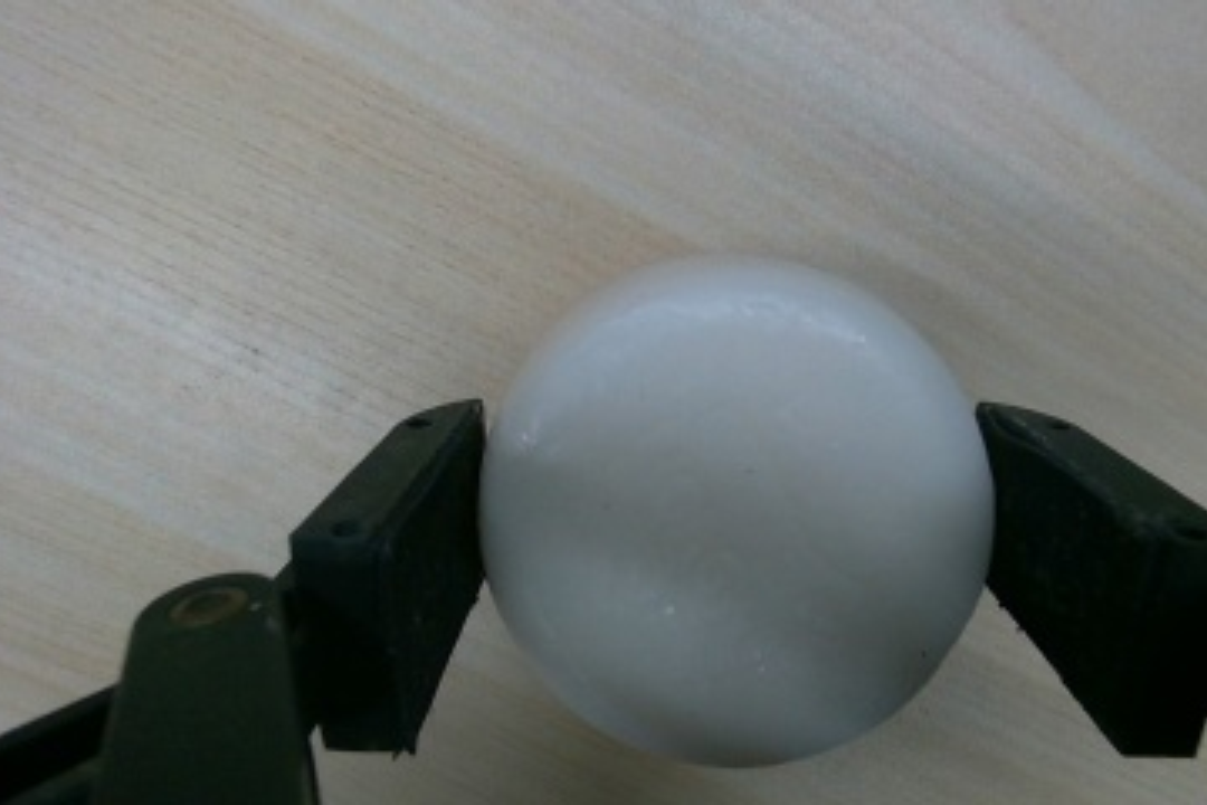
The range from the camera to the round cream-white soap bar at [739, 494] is 7.5 cm.
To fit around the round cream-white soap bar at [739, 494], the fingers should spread 5.6 cm.
